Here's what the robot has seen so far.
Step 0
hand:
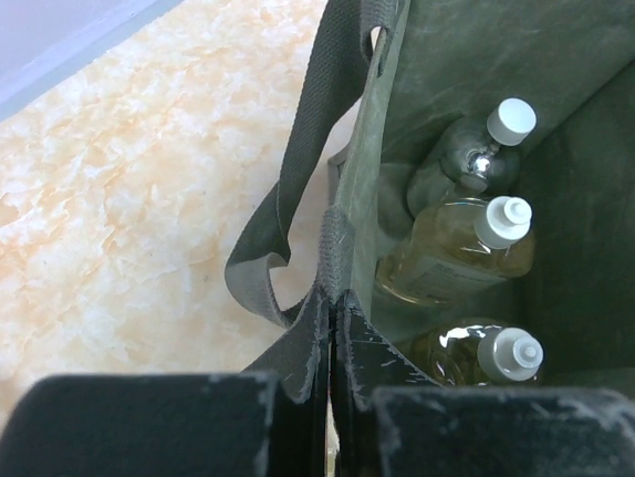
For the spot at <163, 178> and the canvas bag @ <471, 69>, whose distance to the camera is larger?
The spot at <163, 178>.
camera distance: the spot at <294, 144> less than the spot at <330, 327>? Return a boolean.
False
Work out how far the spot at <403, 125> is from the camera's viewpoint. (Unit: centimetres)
37.7 centimeters.
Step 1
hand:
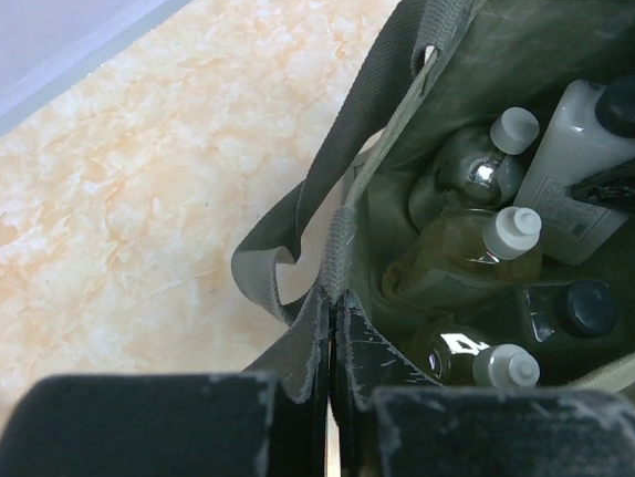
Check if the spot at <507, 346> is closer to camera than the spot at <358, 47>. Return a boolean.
True
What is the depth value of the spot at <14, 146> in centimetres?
43.1 centimeters.
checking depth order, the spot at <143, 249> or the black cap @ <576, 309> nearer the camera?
The black cap @ <576, 309>.
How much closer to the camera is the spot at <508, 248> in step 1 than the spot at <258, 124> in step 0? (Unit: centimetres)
20.6 centimeters.
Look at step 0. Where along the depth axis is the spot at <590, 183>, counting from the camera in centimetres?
33.0 centimeters.
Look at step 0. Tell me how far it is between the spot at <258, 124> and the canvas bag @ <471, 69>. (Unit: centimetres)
23.8 centimeters.
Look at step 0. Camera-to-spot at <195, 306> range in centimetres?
40.4 centimeters.
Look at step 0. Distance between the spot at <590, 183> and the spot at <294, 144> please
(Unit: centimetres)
25.1 centimeters.
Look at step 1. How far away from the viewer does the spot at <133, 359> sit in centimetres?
37.9 centimeters.
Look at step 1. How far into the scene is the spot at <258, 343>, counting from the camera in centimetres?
39.7 centimeters.
